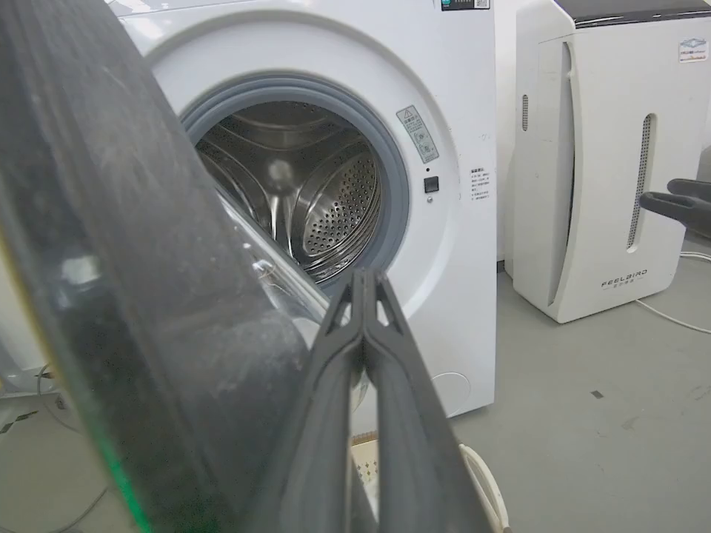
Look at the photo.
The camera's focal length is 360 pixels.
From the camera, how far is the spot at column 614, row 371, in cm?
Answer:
75.4
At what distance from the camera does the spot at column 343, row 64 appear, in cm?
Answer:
43.5
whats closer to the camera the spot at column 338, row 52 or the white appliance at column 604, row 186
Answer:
spot at column 338, row 52
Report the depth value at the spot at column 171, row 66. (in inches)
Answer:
15.9
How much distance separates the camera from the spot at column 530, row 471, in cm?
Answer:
60.1
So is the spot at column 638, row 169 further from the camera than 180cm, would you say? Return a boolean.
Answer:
False
